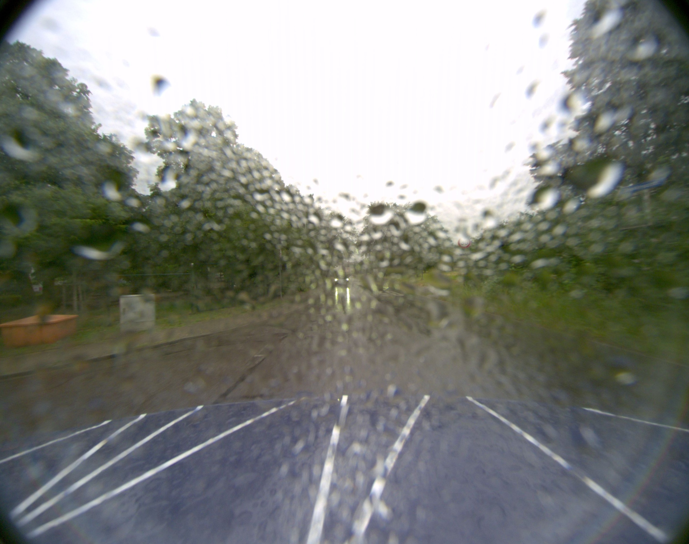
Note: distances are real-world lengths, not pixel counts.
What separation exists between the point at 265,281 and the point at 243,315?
278cm

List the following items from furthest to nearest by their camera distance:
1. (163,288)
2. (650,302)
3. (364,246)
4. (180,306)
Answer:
(364,246), (163,288), (180,306), (650,302)

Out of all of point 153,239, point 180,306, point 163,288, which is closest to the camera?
point 180,306

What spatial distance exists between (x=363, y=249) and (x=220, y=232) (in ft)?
121

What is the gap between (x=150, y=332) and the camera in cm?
762

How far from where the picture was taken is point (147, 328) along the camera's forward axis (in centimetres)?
760

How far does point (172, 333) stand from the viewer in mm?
7560

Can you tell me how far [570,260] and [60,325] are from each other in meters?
15.9

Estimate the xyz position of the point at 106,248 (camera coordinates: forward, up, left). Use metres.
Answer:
(9.39, 1.02, 9.27)

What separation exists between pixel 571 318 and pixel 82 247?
1566 cm

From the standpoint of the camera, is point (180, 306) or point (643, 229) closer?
point (643, 229)

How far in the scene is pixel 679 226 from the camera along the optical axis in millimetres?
4550

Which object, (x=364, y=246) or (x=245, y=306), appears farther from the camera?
(x=364, y=246)

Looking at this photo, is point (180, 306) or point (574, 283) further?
point (180, 306)

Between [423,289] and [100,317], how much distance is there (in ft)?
59.2

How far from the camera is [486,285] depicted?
1001 centimetres

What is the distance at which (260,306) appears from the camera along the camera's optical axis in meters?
11.5

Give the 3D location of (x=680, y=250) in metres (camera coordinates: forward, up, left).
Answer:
(4.39, 0.43, -6.07)

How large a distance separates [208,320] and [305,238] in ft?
33.8

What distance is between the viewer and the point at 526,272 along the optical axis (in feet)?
27.3

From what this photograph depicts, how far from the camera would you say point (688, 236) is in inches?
177

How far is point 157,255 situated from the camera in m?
14.7

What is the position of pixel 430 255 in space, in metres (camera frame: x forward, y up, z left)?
(54.06, 4.26, -18.88)
